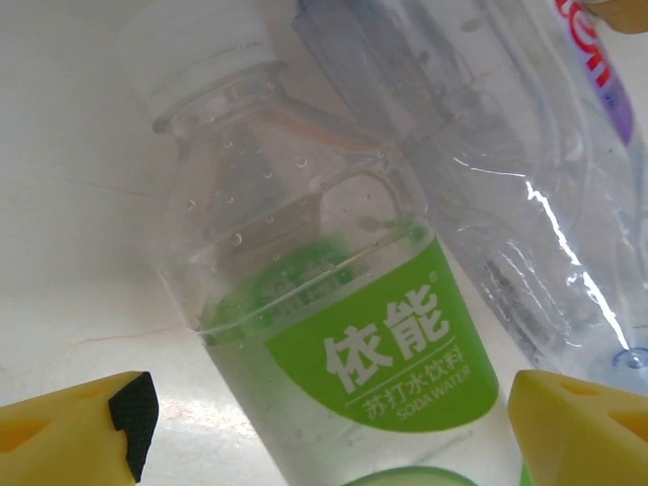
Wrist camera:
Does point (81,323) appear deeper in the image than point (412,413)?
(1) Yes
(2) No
1
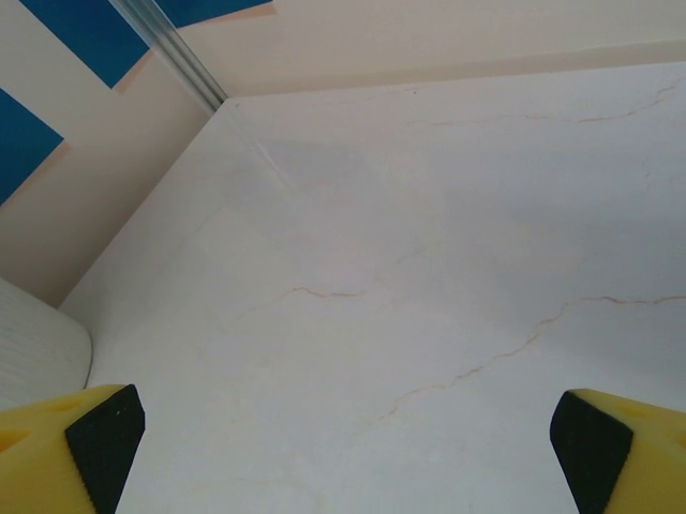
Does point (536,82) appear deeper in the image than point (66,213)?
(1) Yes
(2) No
2
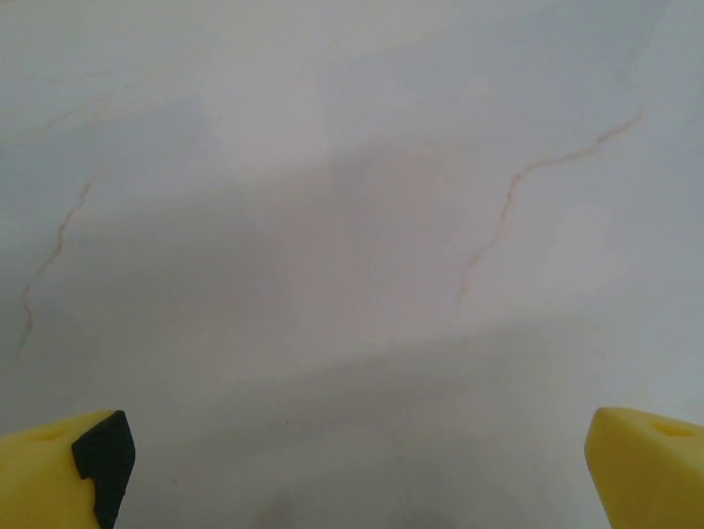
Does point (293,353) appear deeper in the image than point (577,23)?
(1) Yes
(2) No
2
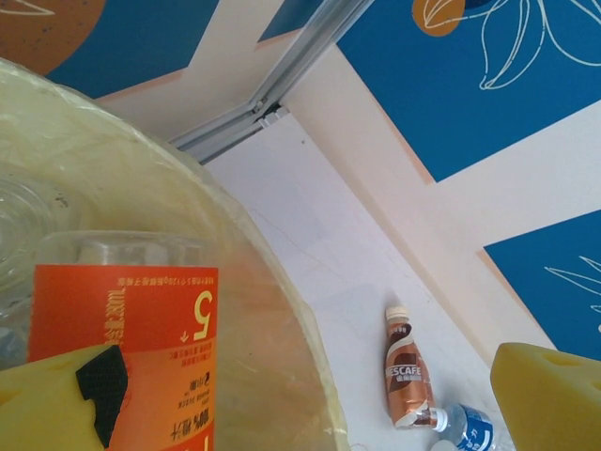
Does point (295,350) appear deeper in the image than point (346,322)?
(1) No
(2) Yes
1
